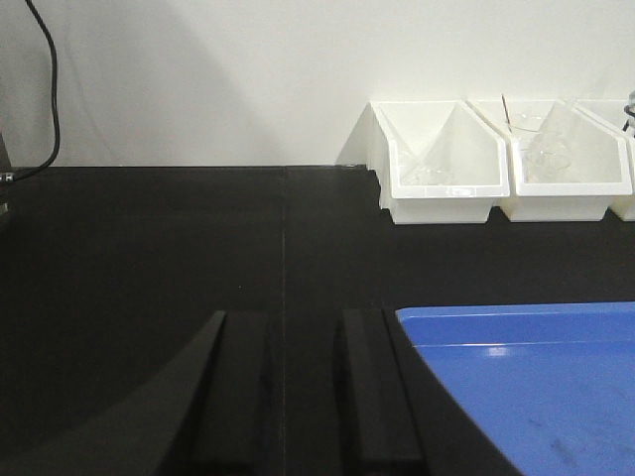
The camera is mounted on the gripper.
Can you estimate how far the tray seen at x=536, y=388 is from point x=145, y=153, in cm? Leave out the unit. 64.6
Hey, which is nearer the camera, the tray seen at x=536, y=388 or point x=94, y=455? point x=94, y=455
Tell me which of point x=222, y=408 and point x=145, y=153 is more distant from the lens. point x=145, y=153
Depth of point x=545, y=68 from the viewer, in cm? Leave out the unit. 78.0
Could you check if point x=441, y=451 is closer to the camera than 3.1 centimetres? nope
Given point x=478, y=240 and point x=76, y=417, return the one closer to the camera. point x=76, y=417
